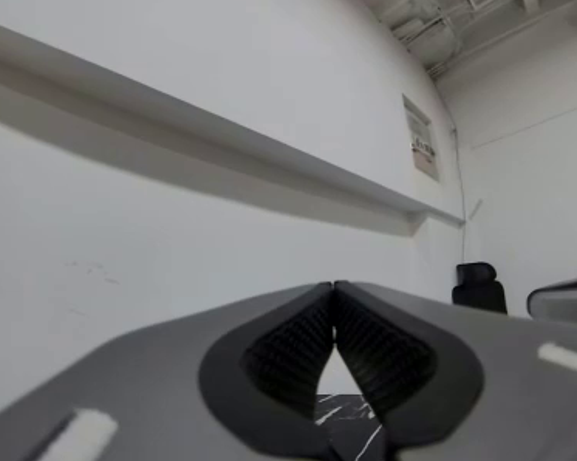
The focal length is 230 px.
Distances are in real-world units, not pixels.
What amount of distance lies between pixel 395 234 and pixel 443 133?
1.081 m

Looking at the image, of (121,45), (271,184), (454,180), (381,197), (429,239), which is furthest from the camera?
(454,180)

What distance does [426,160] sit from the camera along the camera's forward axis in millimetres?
1311

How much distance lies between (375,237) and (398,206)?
0.247 m

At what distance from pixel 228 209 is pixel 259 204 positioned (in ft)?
0.348

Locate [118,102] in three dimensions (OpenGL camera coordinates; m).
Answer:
(-0.467, 0.306, -0.498)

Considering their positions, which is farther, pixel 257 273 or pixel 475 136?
pixel 475 136

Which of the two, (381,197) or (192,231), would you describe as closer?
(192,231)

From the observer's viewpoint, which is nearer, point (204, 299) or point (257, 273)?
point (204, 299)

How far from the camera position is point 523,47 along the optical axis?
3.290 feet

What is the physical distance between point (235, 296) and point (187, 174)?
0.377 m

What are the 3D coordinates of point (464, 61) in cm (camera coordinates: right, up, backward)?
(168.5, 155.1, -144.3)

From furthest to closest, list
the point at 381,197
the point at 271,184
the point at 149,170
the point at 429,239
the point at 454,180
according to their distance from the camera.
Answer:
the point at 454,180
the point at 429,239
the point at 381,197
the point at 271,184
the point at 149,170

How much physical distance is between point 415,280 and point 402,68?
4.872 feet

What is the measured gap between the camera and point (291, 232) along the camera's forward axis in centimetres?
82.8

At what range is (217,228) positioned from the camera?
68.7 centimetres

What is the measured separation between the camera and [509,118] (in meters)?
1.247

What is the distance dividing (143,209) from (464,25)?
8.306 ft

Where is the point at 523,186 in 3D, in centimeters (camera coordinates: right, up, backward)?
(174.9, 22.3, -121.9)

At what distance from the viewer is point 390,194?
3.225ft

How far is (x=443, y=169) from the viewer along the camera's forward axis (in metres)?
1.379

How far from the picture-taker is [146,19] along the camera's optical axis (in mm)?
405

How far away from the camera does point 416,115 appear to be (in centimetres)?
136.6
